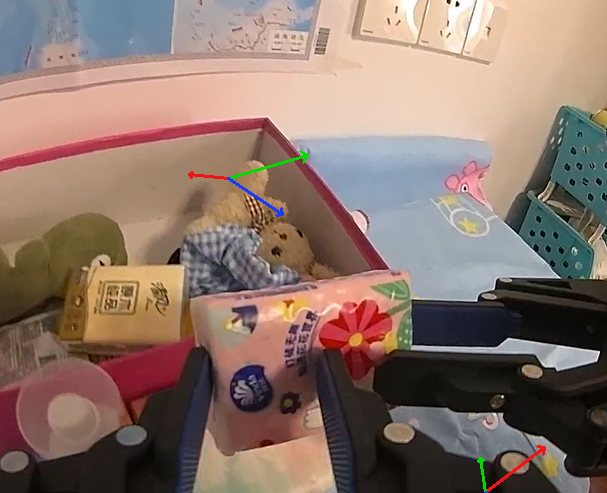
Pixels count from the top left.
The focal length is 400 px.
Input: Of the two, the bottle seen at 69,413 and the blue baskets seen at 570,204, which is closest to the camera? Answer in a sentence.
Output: Of the bottle seen at 69,413 and the blue baskets seen at 570,204, the camera is closer to the bottle.
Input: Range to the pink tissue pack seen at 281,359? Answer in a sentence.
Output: The picture puts the pink tissue pack seen at 281,359 at a depth of 11.3 centimetres.
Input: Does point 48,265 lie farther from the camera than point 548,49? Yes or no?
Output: no
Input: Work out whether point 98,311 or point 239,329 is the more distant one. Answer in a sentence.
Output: Measured from the camera, the farther of point 98,311 and point 239,329 is point 98,311.
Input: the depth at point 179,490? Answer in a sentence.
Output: From the viewpoint of this photo, point 179,490 is 6.3 centimetres away.
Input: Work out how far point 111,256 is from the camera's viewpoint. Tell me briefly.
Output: The depth of point 111,256 is 24.8 centimetres.
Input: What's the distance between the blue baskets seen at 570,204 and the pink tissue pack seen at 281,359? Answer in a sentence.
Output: The segment joining the blue baskets seen at 570,204 and the pink tissue pack seen at 281,359 has a length of 85.9 centimetres.
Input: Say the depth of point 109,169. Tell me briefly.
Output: Point 109,169 lies at roughly 27.3 centimetres from the camera.
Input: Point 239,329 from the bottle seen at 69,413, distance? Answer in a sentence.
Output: Taking depth into account, point 239,329 and the bottle seen at 69,413 are 7.4 centimetres apart.
